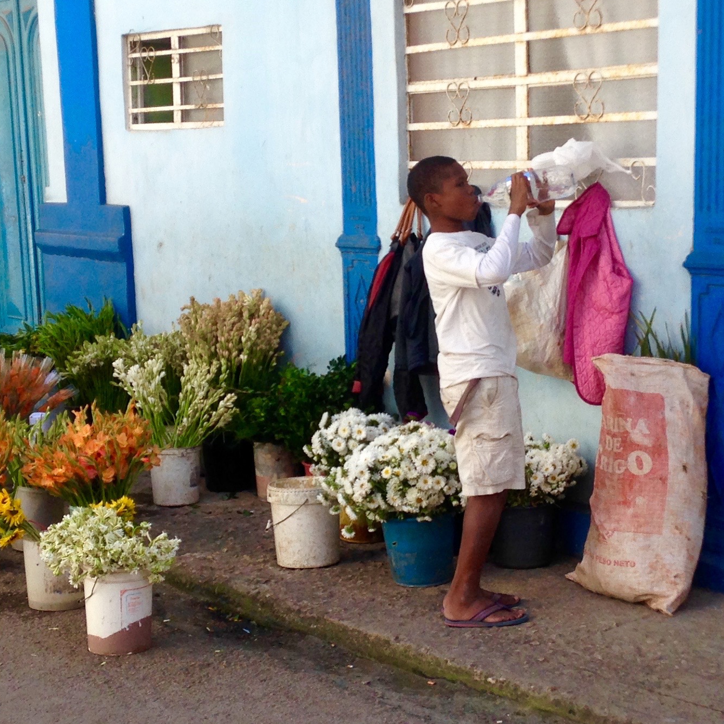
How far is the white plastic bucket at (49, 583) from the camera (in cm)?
570.3
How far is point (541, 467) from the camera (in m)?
5.64
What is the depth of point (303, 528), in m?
5.90
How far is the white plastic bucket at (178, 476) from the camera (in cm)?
703.9
